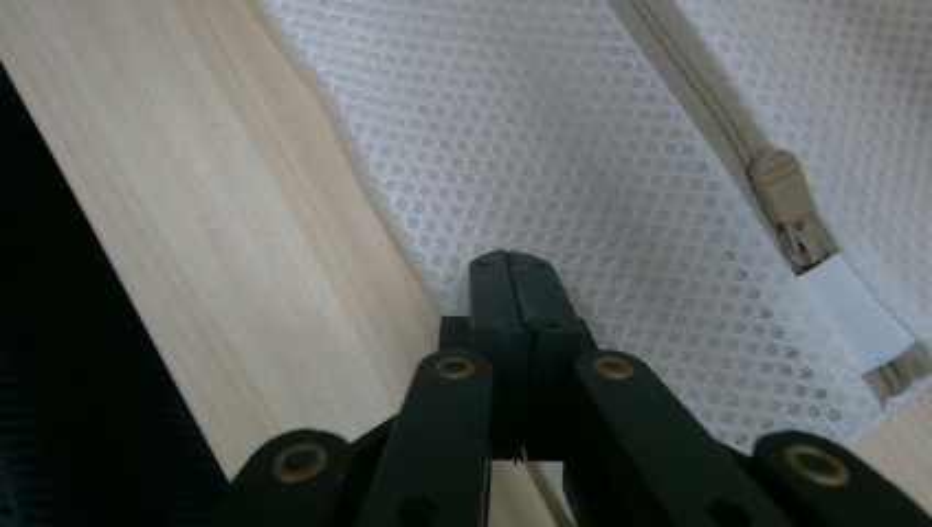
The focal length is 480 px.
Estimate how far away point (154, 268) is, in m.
0.11
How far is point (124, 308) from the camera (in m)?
0.12
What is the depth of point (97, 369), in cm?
11.7
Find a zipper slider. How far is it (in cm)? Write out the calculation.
Position in the image: (779, 178)
Opposite edges: (767, 155), (814, 263)
Size in the image = √((814 − 767)² + (263 − 155)²) = 118 px
True size ≈ 2.8 cm
Depth = focal length × true size ÷ size in the image = 480 × 2.8 ÷ 118 = 11.4 cm
